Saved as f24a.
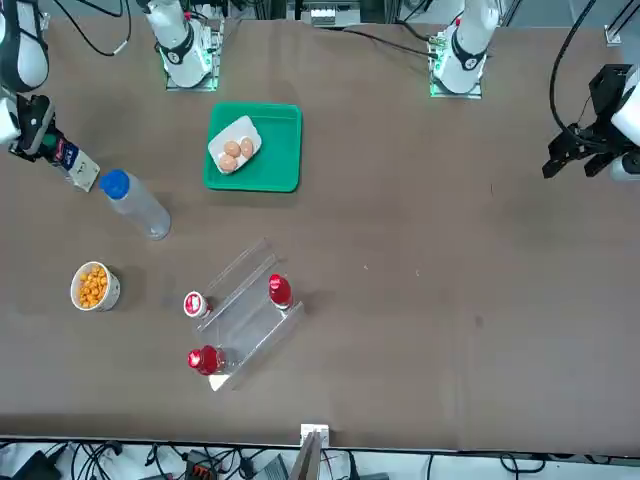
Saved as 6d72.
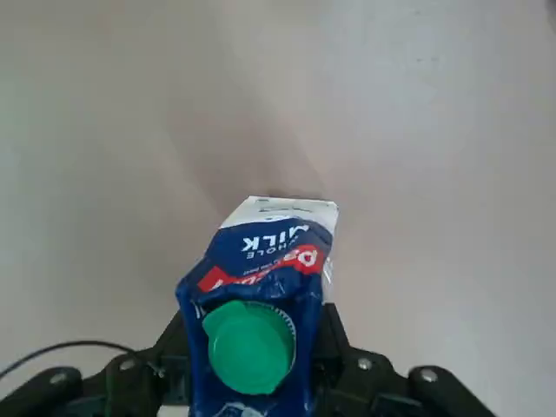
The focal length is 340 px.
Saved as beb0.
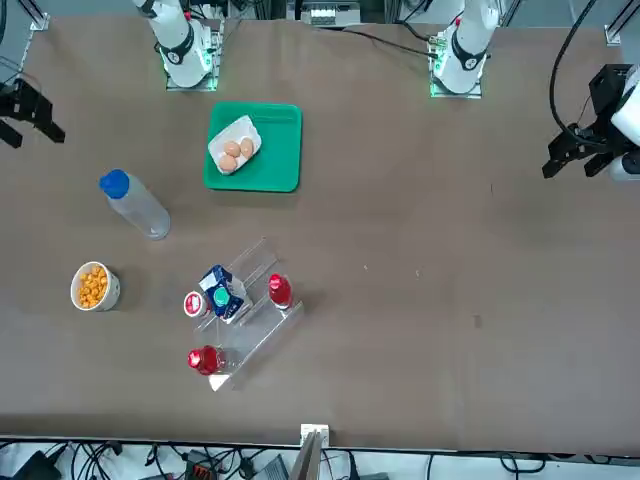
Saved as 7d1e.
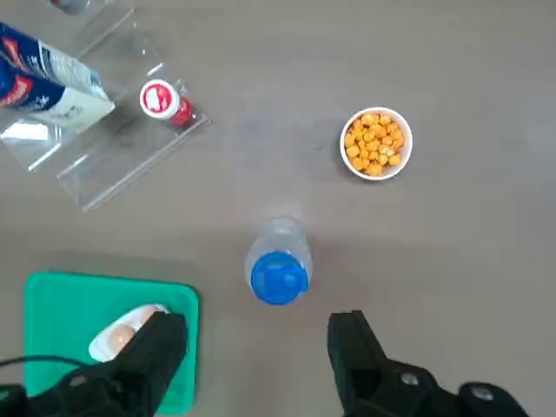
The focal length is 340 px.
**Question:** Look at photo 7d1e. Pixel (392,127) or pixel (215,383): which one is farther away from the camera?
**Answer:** Pixel (215,383) sits farther back.

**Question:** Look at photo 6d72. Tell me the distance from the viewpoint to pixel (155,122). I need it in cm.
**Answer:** Approximately 30 cm.

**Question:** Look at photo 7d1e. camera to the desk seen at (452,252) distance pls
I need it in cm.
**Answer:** Roughly 62 cm.

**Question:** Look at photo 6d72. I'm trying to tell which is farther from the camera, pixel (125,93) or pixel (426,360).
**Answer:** Pixel (426,360), I'd say.

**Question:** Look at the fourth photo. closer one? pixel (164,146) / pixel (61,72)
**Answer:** Looks like pixel (61,72).

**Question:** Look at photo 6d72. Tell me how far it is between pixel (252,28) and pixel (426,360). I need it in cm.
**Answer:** Somewhere around 35 cm.

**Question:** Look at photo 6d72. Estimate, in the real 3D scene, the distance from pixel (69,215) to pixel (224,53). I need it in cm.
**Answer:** Around 22 cm, point to point.

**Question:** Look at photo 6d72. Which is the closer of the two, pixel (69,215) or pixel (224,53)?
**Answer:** Pixel (224,53) is closer.

